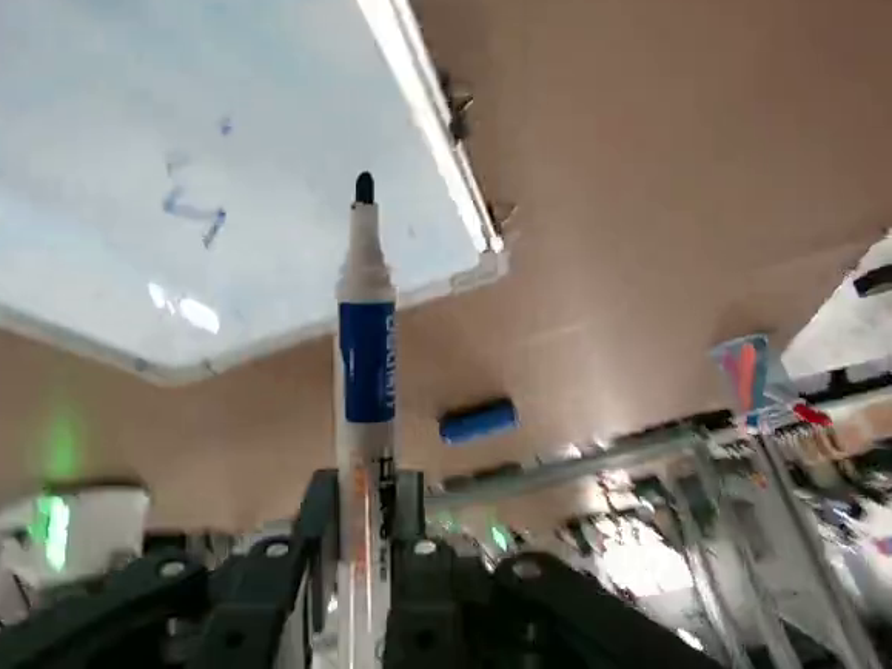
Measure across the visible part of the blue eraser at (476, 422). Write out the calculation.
Real size ≈ 11.0 cm
Endpoints: (439, 432), (515, 412)
Apparent size = √((515 − 439)² + (432 − 412)²) = 79 px
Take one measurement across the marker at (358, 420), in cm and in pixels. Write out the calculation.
Real size ≈ 1.3 cm
Endpoints: (336, 420), (392, 420)
Apparent size = 392 − 336 = 56 px
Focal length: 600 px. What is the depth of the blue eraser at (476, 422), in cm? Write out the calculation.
Depth = focal length × real size ÷ apparent size = 600 × 11.0 ÷ 79 = 83.5 cm
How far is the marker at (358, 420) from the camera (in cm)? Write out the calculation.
Depth = focal length × real size ÷ apparent size = 600 × 1.3 ÷ 56 = 13.9 cm
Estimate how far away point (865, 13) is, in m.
0.295
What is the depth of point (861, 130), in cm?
39.3
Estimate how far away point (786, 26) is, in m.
0.292
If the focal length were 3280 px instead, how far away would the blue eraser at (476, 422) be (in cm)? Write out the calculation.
Depth = focal length × real size ÷ apparent size = 3280 × 11.0 ÷ 79 = 456.7 cm
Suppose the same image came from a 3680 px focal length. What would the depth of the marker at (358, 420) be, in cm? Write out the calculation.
Depth = focal length × real size ÷ apparent size = 3680 × 1.3 ÷ 56 = 85.4 cm
